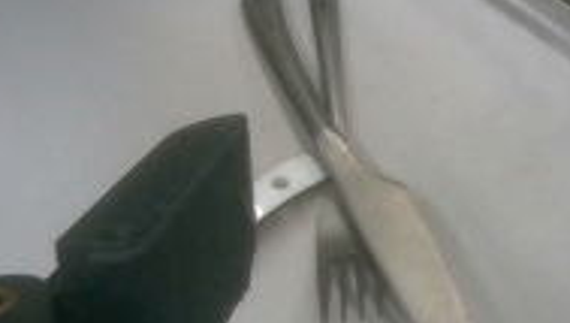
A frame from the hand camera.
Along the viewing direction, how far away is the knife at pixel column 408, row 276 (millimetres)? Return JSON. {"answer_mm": 201}
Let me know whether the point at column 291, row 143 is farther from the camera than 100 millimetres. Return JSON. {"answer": true}
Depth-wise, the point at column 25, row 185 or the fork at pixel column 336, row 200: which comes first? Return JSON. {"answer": "fork at pixel column 336, row 200"}
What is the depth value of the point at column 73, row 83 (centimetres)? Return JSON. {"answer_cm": 30.1}
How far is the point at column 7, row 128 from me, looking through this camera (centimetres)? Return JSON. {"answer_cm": 29.3}
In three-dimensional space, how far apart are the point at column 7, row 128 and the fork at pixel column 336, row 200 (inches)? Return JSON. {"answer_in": 5.7}
